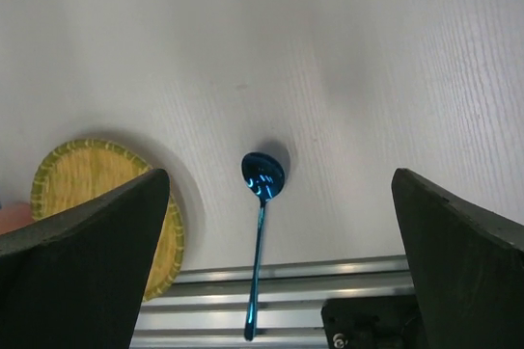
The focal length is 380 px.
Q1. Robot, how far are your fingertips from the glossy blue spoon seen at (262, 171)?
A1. The separation between the fingertips and the glossy blue spoon seen at (262, 171) measures 6.8 inches.

